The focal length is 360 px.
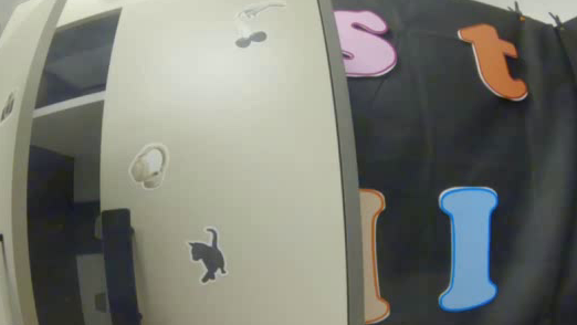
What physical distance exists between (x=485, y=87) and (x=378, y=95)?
0.864 ft

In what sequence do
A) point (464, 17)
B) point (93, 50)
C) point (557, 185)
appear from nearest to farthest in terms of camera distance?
point (93, 50), point (557, 185), point (464, 17)

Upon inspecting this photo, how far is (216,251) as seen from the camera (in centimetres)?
32.8

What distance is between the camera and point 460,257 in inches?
26.04

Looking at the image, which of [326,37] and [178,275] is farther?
[326,37]

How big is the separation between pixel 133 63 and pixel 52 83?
0.33 m

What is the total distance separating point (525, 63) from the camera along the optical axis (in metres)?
0.74

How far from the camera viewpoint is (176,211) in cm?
33.9

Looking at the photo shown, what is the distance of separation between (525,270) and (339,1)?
849mm

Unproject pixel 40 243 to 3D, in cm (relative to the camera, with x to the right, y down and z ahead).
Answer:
(-44.7, 13.2, 51.3)

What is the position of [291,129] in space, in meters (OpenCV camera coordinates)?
(0.003, -0.038, 0.363)

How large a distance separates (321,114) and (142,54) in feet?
0.78

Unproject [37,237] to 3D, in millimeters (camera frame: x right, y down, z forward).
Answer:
(-447, 116, 508)

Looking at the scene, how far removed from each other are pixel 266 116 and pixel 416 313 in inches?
22.63

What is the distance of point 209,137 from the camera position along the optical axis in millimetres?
361

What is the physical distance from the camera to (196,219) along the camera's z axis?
0.34 m

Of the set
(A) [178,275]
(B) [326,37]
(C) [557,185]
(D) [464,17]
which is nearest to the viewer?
(A) [178,275]

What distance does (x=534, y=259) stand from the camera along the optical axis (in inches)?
24.51

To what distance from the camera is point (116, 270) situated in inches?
12.02

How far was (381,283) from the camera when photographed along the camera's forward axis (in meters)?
0.67

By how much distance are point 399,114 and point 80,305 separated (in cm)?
80.9

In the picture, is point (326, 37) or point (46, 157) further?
point (46, 157)
